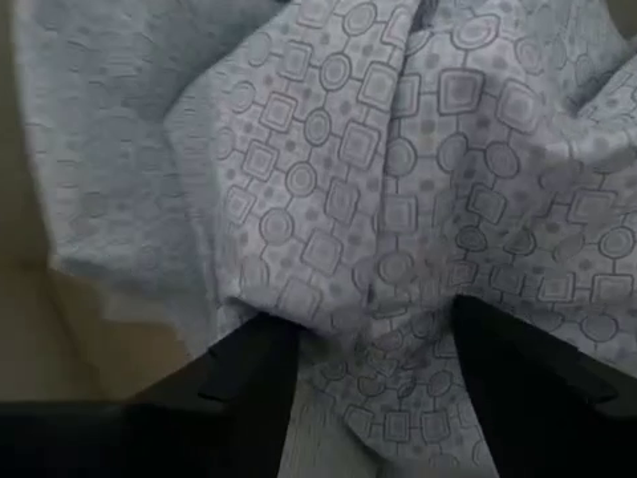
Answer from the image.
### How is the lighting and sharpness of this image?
The image is dim and somewhat blurry.

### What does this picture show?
Two dark gripper fingers are at a crumpled, pale grey cloth with a geometric print, with a brownish surface visible at the left.

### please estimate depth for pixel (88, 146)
11.4 cm

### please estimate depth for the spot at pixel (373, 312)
9.5 cm

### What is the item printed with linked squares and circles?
A piece of patterned fabric

